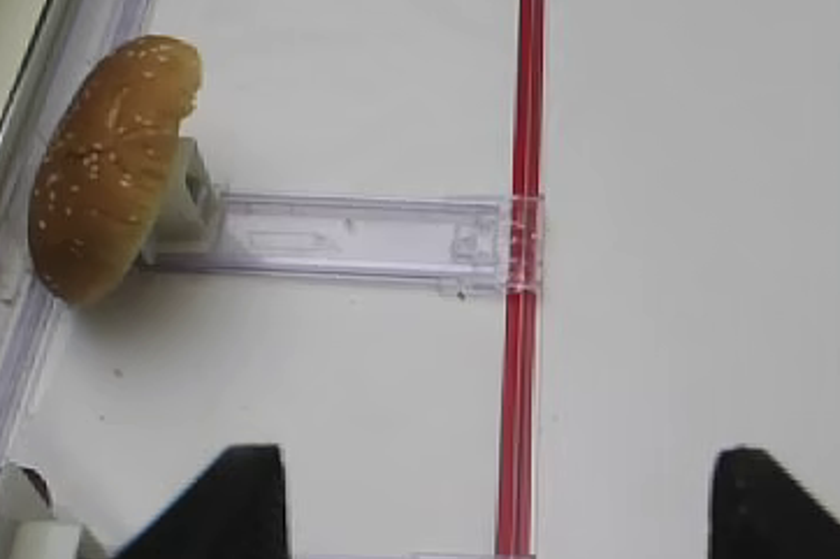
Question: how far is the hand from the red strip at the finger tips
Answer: 9.8 in in a straight line.

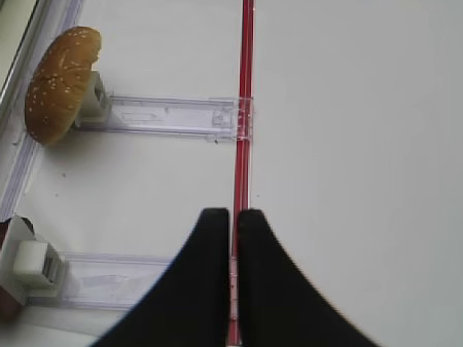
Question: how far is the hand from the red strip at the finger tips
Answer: 10.2 in in a straight line.

